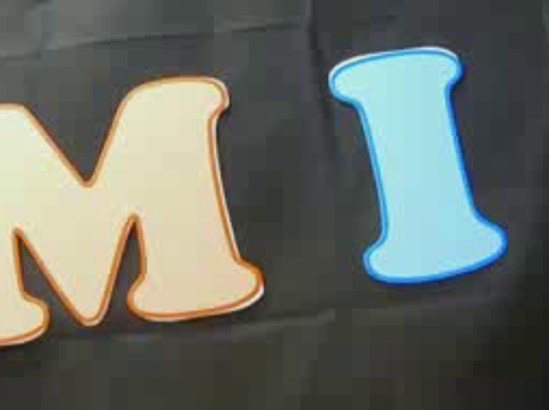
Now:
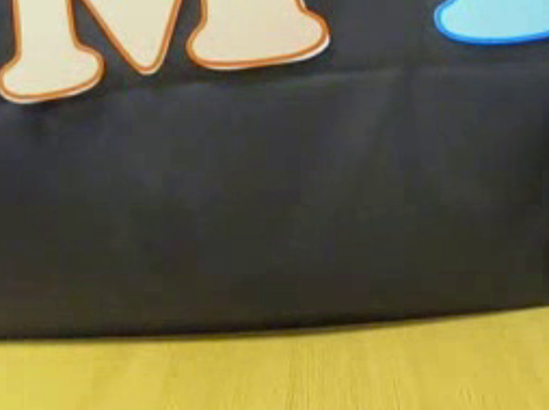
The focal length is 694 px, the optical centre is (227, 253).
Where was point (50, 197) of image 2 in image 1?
out of view
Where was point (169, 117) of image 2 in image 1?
[113, 362]
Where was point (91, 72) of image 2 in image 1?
[38, 322]
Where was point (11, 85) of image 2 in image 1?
out of view
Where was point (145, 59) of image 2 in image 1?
[88, 311]
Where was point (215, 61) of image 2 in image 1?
[154, 313]
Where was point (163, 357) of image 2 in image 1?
out of view
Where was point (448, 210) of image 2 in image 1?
out of view
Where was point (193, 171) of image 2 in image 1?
out of view
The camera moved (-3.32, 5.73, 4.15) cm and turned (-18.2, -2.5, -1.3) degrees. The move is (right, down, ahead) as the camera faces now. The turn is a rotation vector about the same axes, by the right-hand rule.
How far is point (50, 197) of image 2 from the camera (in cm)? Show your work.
In image 1: out of view, so can't triangulate
Depth by eye ≈ 79.2 cm
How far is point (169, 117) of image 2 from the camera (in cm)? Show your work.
In image 1: (113, 362)
Lens distortion: too large to triangulate
Depth by eye ≈ 74.8 cm
